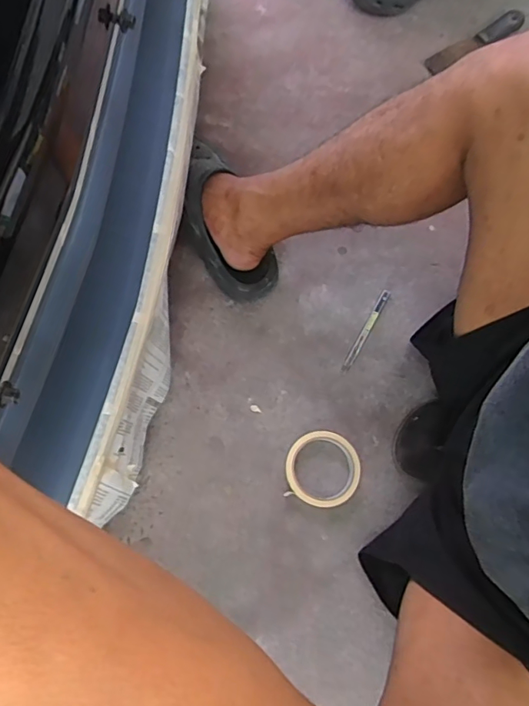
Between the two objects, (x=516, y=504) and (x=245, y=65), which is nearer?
(x=516, y=504)

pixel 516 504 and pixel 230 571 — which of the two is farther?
pixel 230 571

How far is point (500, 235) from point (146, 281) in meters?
0.35

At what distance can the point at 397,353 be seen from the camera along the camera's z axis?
70.8 cm

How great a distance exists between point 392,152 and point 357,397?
0.33 m

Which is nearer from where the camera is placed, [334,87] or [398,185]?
[398,185]

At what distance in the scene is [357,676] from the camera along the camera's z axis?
60.5cm

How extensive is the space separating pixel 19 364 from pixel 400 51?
87.0 cm

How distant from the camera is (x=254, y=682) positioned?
0.17m

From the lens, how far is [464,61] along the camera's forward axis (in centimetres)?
46.7

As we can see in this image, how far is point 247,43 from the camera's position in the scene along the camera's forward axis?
0.83 metres

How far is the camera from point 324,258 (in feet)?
2.44

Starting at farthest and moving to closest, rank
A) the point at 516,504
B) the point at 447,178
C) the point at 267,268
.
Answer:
the point at 267,268, the point at 447,178, the point at 516,504

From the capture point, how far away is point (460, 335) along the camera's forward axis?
0.55 meters

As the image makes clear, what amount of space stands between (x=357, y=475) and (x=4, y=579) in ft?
1.92

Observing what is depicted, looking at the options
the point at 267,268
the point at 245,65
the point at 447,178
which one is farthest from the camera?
the point at 245,65

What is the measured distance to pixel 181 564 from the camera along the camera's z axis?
2.053 ft

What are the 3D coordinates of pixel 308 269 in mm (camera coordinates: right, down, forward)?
(66, -125, 736)

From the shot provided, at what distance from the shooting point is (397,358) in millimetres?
707

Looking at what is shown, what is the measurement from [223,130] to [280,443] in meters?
0.51

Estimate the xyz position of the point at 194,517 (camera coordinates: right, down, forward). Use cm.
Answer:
(-9.0, 21.3, 63.9)

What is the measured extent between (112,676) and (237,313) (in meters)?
0.61

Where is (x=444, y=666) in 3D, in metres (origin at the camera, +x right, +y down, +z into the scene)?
(0.153, 0.266, 0.418)
